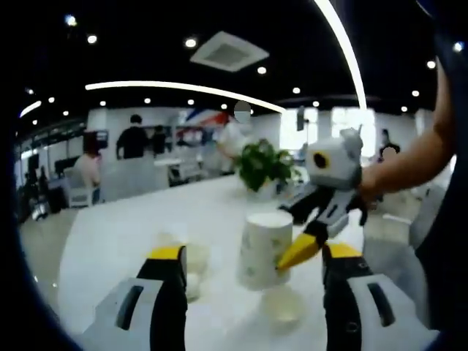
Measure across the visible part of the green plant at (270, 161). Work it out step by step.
Actual span ~ 29.2 cm
Endpoints: (240, 177), (288, 153)
Span in the image = sqrt((288 - 240)**2 + (177 - 153)**2) = 54 px
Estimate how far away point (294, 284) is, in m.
0.304
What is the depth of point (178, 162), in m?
2.650
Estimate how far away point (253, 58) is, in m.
1.945
